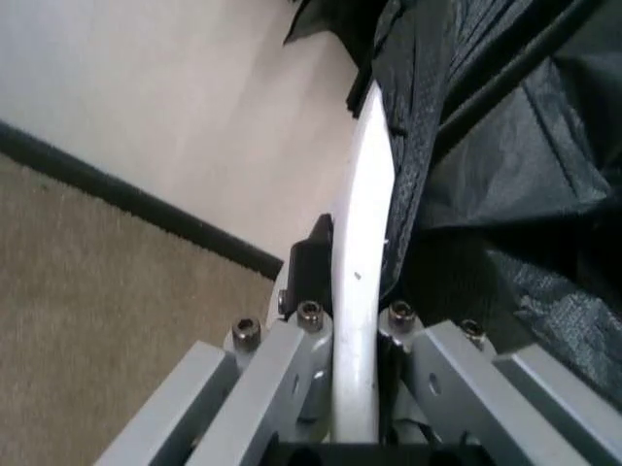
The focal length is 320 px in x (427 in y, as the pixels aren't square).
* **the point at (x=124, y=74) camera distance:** 0.380 m
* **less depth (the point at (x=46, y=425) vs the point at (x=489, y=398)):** the point at (x=489, y=398)
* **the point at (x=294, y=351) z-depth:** 0.074 m
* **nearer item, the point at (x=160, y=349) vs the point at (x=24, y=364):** the point at (x=24, y=364)
